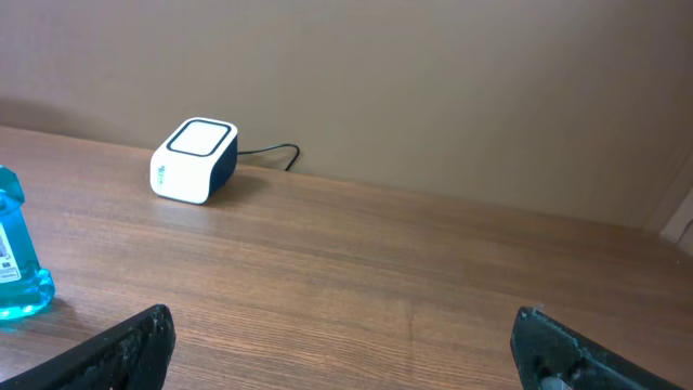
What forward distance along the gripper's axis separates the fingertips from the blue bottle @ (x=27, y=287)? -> The along-axis distance from the fingertips to the blue bottle @ (x=27, y=287) works out to 15 cm.
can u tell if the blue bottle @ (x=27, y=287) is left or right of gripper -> Relative to the end effector, the blue bottle @ (x=27, y=287) falls on the left.
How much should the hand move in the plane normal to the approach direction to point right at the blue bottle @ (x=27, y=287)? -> To line the gripper up with the blue bottle @ (x=27, y=287) in its own frame, it should move 26 cm left and 12 cm down.
